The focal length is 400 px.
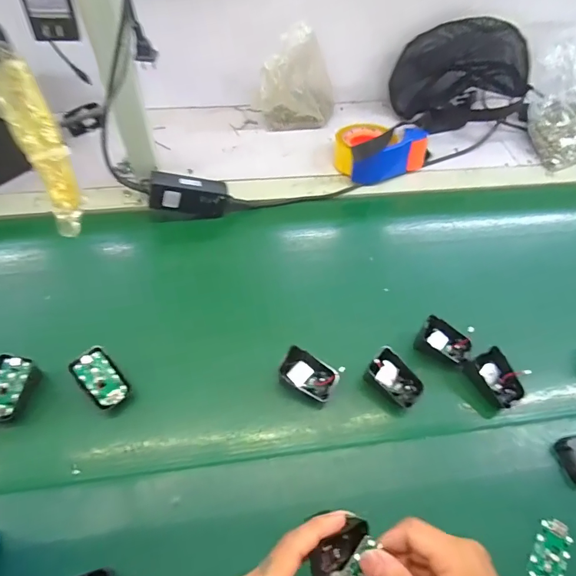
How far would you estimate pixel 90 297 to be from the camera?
0.608 m

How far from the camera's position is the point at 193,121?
0.793 metres

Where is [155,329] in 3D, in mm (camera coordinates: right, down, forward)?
(-219, 69, 668)

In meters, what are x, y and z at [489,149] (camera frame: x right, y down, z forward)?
(0.397, -0.273, 0.796)

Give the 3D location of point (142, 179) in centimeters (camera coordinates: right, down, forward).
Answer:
(-21.6, -16.1, 60.1)

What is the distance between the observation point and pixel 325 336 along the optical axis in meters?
0.807

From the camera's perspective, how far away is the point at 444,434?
0.472 metres

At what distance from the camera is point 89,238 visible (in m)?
0.621

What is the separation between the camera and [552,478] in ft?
1.535

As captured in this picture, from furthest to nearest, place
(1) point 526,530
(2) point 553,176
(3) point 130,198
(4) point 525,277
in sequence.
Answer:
(4) point 525,277
(2) point 553,176
(3) point 130,198
(1) point 526,530

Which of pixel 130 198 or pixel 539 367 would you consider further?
pixel 539 367

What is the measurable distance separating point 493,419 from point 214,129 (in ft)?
2.263

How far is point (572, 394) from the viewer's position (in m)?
0.512

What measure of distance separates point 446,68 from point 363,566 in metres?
0.824

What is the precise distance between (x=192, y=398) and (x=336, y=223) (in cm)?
41.3

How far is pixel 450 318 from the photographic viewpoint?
138.4 centimetres

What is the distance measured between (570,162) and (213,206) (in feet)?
2.183

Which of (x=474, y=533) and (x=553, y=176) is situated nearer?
(x=474, y=533)

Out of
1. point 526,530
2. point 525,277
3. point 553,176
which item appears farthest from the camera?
point 525,277

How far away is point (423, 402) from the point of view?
48.2 centimetres

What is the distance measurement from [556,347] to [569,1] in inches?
40.11

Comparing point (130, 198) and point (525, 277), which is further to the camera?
point (525, 277)

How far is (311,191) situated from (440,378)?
382 mm
